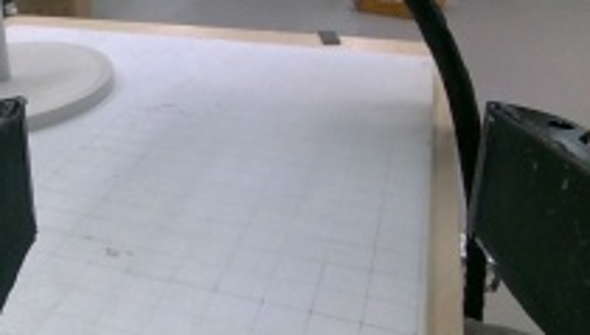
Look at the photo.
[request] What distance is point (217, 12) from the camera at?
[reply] 2965 millimetres
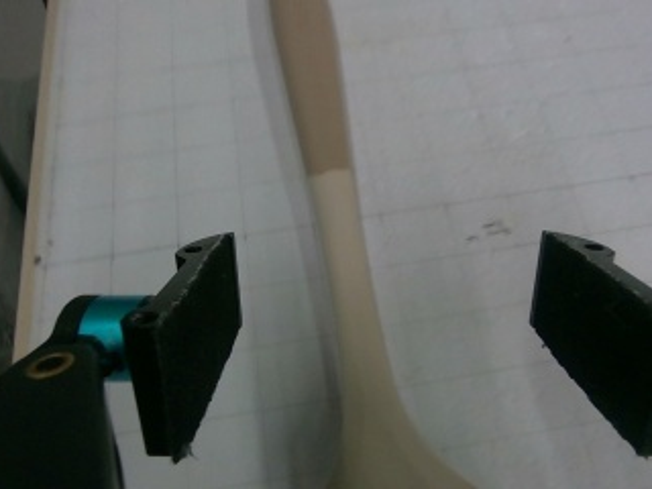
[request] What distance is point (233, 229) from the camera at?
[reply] 158 millimetres
